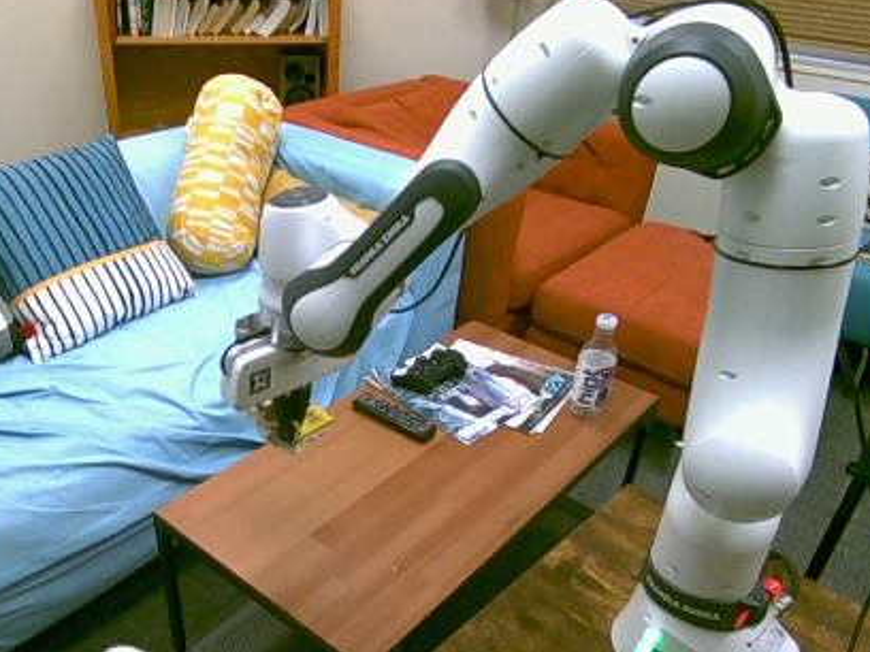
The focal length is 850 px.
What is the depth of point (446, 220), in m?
0.78
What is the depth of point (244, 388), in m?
1.01
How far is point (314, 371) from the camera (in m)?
1.08
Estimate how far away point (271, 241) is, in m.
0.94
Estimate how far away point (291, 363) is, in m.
1.05
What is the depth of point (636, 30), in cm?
68.7
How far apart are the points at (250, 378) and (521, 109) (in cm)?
44.1
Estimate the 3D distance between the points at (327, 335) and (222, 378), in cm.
20.4
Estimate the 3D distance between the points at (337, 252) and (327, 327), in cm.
9.9
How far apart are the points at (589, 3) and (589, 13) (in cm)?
1.3
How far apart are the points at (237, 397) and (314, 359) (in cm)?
11.8
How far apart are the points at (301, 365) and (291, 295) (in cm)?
19.7
